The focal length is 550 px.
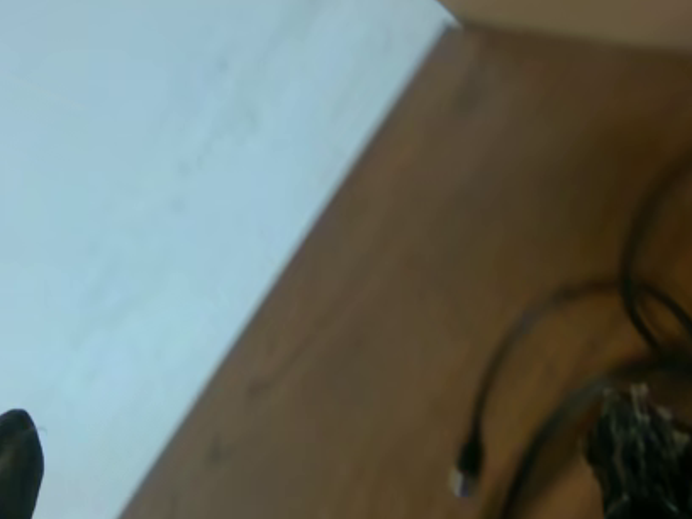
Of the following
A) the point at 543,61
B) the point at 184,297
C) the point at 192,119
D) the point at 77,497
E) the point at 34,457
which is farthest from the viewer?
the point at 77,497

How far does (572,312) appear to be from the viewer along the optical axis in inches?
12.85

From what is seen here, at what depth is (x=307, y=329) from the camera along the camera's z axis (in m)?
0.495

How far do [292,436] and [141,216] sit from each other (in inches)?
9.06

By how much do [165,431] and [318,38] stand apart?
1.404ft

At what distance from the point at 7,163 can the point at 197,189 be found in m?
0.153

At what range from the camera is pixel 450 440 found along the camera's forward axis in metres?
0.348

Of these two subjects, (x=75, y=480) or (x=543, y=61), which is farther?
(x=75, y=480)

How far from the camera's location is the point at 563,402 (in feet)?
1.014

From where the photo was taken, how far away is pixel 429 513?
1.109 feet

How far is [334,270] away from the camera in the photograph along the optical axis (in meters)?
0.500

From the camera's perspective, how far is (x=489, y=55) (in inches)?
18.38

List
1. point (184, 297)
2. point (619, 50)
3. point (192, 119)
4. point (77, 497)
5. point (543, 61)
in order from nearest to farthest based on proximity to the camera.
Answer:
point (619, 50) < point (543, 61) < point (192, 119) < point (184, 297) < point (77, 497)

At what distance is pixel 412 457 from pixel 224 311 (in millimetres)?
262

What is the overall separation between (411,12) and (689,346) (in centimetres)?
36.5

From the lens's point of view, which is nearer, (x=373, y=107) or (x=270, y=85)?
(x=270, y=85)

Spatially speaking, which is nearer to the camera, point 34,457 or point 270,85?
point 34,457

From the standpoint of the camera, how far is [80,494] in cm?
56.7

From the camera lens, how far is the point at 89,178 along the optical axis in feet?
1.448

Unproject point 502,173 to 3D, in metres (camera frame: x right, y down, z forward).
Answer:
(0.111, -0.061, 0.404)

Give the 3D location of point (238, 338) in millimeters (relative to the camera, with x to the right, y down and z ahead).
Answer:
(-113, 83, 570)

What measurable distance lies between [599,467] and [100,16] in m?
0.437

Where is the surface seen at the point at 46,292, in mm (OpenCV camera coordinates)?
(-264, 29, 464)
